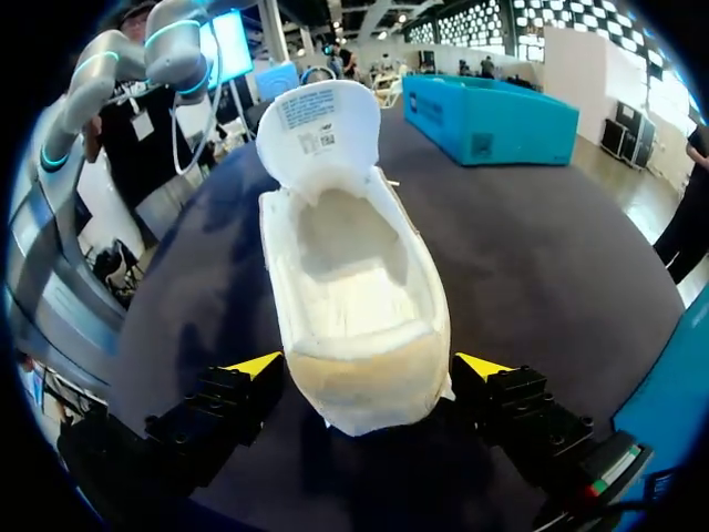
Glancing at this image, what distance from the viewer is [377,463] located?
0.12 m

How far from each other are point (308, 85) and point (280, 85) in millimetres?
3269

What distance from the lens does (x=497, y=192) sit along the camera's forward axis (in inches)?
11.42

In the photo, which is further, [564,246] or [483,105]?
[483,105]

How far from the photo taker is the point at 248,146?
68.2 centimetres

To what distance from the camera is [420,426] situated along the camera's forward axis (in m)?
0.14

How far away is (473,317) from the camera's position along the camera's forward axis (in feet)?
0.60

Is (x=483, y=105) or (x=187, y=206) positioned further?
(x=187, y=206)

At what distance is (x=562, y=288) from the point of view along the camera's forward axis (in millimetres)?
180

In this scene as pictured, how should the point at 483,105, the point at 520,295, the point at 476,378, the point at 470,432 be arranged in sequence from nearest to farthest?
the point at 476,378 → the point at 470,432 → the point at 520,295 → the point at 483,105

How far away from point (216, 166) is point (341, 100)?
0.78 meters

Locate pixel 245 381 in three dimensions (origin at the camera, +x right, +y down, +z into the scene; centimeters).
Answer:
(-4.7, 4.1, 7.1)

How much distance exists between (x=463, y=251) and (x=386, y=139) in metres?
0.37

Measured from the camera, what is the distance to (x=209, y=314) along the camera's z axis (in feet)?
0.73

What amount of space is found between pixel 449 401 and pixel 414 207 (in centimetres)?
22.5

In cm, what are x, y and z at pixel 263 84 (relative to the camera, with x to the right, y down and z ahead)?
(-138.7, -243.5, 204.7)

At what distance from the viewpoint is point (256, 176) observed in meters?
0.45

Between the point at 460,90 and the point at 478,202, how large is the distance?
0.590 ft

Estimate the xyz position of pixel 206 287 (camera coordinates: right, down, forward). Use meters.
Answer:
(-0.213, 0.020, 0.250)

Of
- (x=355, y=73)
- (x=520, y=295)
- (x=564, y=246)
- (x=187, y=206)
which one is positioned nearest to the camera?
(x=520, y=295)

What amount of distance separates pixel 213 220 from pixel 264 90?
10.068ft

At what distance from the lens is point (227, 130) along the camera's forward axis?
2.90m
